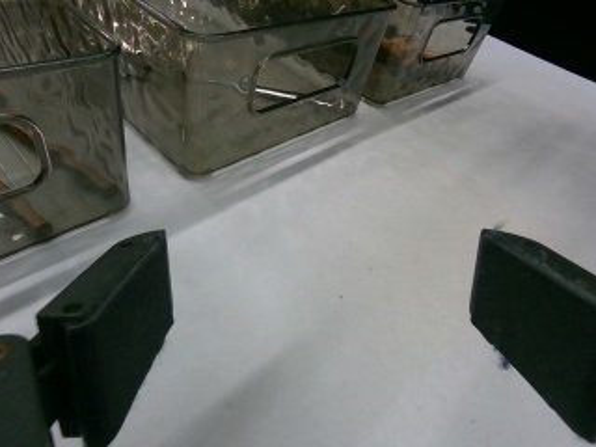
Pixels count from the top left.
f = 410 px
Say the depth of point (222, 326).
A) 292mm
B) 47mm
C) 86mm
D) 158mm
D
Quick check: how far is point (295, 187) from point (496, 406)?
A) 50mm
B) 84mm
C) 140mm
C
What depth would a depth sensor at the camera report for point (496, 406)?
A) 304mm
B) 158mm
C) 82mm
B
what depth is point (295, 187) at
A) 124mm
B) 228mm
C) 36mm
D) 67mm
B
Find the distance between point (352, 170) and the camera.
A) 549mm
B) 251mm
B
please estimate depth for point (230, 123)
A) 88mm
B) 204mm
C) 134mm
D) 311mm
B
